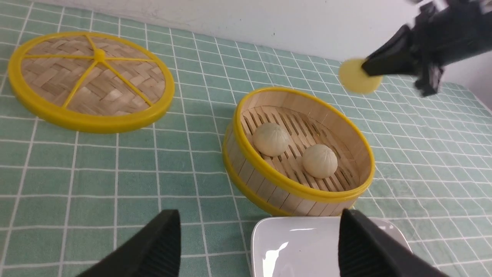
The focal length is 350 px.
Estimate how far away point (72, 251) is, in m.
0.333
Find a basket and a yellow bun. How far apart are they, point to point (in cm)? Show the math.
Basket: pixel (272, 180), depth ≈ 43.1 cm
Yellow bun: pixel (358, 82), depth ≈ 47.0 cm
Difference in the image plane ≈ 17.4 cm
Depth difference = 47.0 - 43.1 = 3.9 cm
Straight-line distance = √(difference in the image plane² + depth difference²) = √(17.4² + 3.9²) = 17.8 cm
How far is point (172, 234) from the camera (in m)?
0.110
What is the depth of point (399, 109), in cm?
83.2
